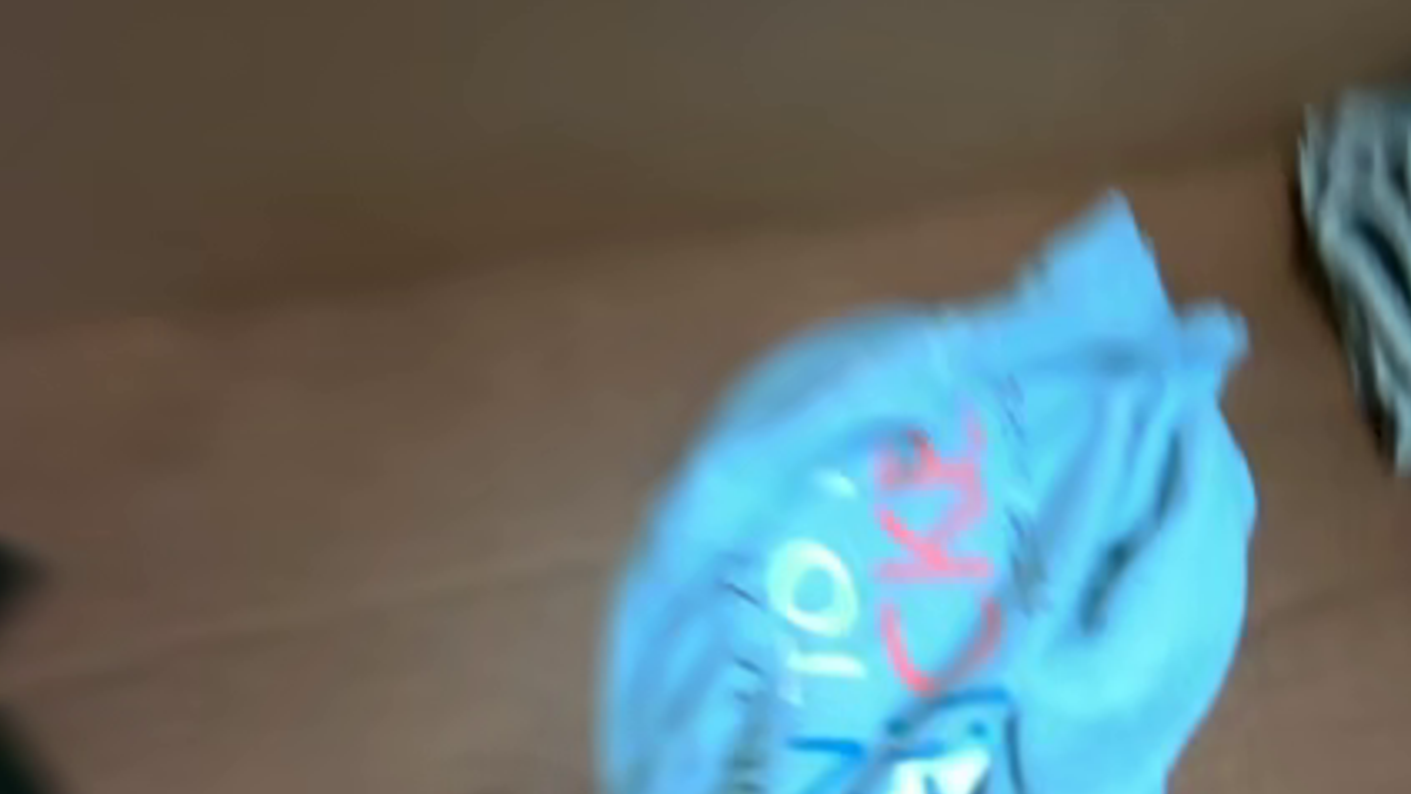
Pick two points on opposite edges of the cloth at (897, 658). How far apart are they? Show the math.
Real size: about 26.1 cm
Opposite edges: (616, 604), (1199, 717)
Size in the image = sqrt((1199 - 616)^2 + (717 - 604)^2) = 594 px
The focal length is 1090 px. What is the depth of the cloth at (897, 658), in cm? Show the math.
Distance from the camera = focal length * real size / size in the image = 1090 * 26.1 / 594 = 47.9 cm
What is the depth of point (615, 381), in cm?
51.9
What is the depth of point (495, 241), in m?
0.513
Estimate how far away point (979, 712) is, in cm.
45.4
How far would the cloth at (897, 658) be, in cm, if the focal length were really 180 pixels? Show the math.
Distance from the camera = focal length * real size / size in the image = 180 * 26.1 / 594 = 7.9 cm
